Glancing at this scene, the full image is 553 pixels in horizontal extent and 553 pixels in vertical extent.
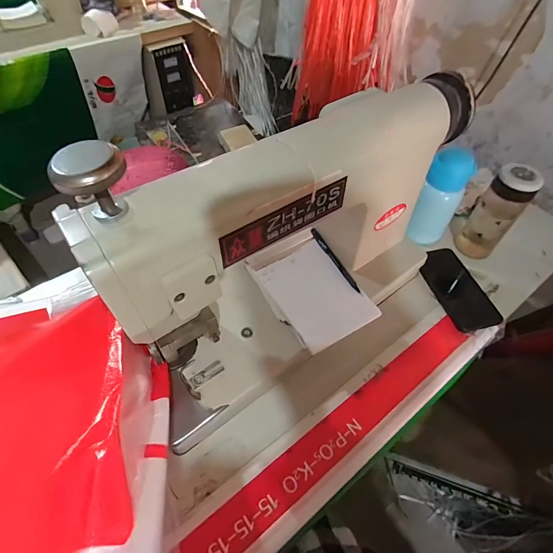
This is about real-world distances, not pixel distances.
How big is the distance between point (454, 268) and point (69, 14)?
1.553 m

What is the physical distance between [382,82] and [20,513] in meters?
1.032

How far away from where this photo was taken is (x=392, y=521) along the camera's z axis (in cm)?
94.3

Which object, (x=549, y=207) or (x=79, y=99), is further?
(x=79, y=99)

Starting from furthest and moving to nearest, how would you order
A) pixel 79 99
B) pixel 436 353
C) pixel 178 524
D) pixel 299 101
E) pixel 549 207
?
pixel 79 99, pixel 299 101, pixel 549 207, pixel 436 353, pixel 178 524

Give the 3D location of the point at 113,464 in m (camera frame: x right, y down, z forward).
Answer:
(-0.148, 0.171, 0.314)

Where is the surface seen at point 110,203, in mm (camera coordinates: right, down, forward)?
(-137, -61, 286)

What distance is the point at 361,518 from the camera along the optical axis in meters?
0.943

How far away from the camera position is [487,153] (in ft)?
2.826

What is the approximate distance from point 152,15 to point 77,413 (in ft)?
5.288

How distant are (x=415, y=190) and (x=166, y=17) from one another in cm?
143.3

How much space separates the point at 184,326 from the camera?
0.413 m

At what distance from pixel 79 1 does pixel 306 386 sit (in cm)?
155.8

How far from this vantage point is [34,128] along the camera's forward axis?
4.301 feet

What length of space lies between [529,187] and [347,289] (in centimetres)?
31.5

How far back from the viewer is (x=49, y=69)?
1.181 m

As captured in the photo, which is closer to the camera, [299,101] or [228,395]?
[228,395]

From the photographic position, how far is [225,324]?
0.504 m

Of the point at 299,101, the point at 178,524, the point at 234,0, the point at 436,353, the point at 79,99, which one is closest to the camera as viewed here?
the point at 178,524

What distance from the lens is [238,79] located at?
1462 mm

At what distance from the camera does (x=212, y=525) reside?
0.400m

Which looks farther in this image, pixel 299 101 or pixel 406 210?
pixel 299 101

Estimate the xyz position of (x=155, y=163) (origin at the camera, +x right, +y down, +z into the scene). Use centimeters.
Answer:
(-38.0, -35.7, 109.0)
